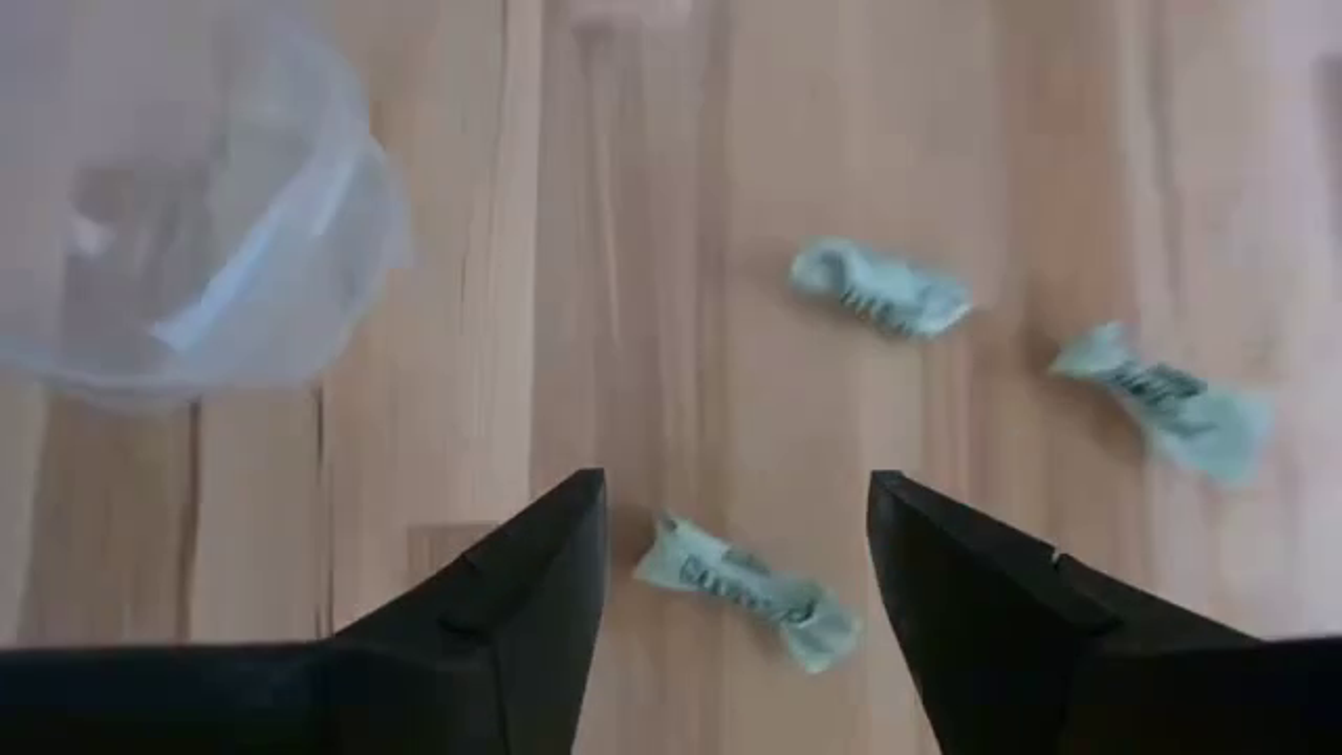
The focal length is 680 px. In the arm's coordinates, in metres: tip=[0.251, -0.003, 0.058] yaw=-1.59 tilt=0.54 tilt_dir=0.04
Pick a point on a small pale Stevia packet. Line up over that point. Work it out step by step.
Small pale Stevia packet: at (693, 563)
Spot straight below the gripper: (732, 498)
Gap right in the picture ≈ -0.010 m
Gap up in the picture ≈ -0.016 m
Picture right, in the arm's axes = (cos(yaw), sin(yaw)) = (cos(-1.59), sin(-1.59)) = (-0.019, -1.000)
Picture up, in the arm's axes = (-sin(yaw), cos(yaw)) = (1.000, -0.019)
Move = gap right × picture right + gap up × picture up = -0.010 × (-0.019, -1.000) + (-0.016) × (1.000, -0.019) = (-0.016, 0.010) m
Goal = tip + move = (0.251, -0.003) + (-0.016, 0.010) = (0.235, 0.007) m
Length of the move = √((-0.016)² + 0.010²) = 0.019 m
Lined up already (within 0.02 m)? 0.019 < 0.02, so yes
